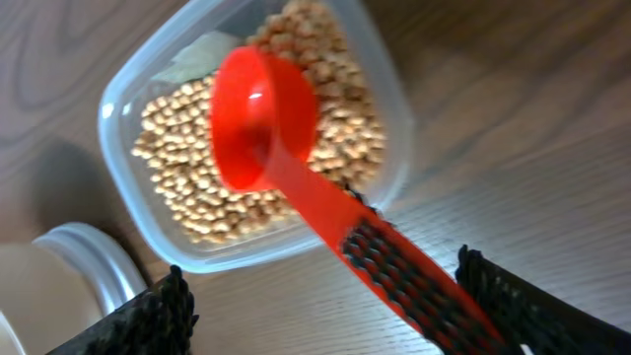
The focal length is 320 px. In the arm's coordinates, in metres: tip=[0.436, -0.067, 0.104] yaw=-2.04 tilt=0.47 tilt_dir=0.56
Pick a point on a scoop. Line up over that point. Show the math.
Scoop: pixel (263, 102)
Where the gripper would land: (387, 199)
Offset right in the image ~ -0.048 m
Offset up in the image ~ 0.057 m
Image right, in the arm's axes = (cos(yaw), sin(yaw)) = (cos(-2.04), sin(-2.04)) = (-0.452, -0.892)
Image up, in the arm's axes = (-sin(yaw), cos(yaw)) = (0.892, -0.452)
Move = offset right * image right + offset up * image up = -0.048 * (-0.452, -0.892) + 0.057 * (0.892, -0.452) = (0.073, 0.017) m
Goal = tip + move = (0.436, -0.067) + (0.073, 0.017) = (0.509, -0.050) m
Length of the move = sqrt(0.073**2 + 0.017**2) = 0.075 m
Already lined up (within 0.02 m)? 0.075 >= 0.02, so no
